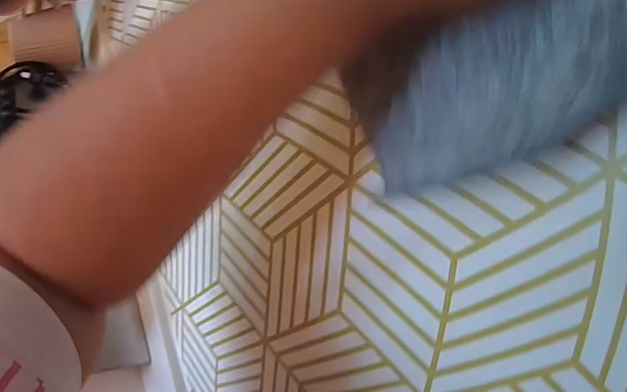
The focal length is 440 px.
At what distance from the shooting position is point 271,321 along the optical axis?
27.6 centimetres

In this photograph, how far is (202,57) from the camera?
0.469 feet

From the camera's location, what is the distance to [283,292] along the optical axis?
266 millimetres

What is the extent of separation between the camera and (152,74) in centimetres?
14.1

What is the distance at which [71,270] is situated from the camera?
0.483 ft

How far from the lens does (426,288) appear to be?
0.619 ft

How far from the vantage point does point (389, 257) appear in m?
0.204

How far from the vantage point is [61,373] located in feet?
0.467
